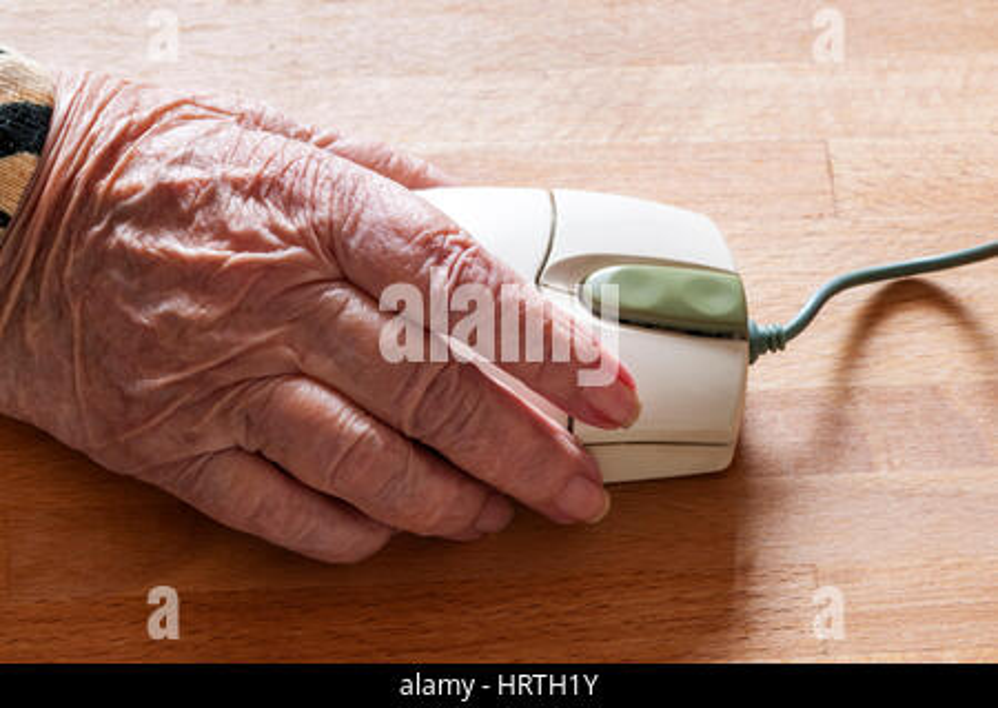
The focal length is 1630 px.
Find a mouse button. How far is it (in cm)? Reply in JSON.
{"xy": [670, 380], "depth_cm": 33.9}
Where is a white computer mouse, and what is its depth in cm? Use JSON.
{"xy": [650, 311], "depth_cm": 34.1}
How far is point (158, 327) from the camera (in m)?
0.335
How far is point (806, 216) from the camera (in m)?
0.381
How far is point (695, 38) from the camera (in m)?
0.406
